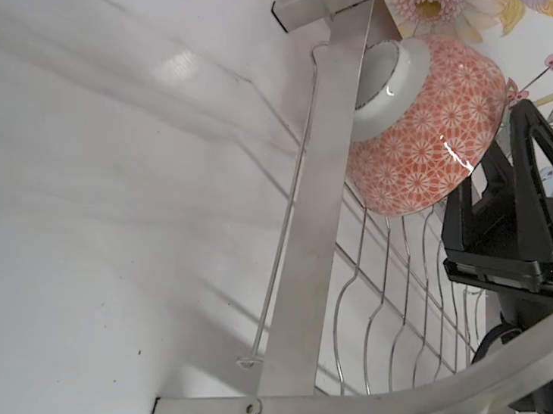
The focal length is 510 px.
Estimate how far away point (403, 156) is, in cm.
28.6
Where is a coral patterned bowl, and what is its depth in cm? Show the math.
Location: (431, 89)
Edges: (355, 116), (493, 139)
Apparent size = sqrt((493 - 355)^2 + (139 - 116)^2) = 140 px
Actual size ≈ 7.9 cm
Distance from the camera = focal length * actual size / apparent size = 510 * 7.9 / 140 = 28.8 cm
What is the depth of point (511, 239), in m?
0.29
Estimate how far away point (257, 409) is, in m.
0.20
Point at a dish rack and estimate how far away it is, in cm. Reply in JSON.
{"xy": [376, 408], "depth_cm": 17.3}
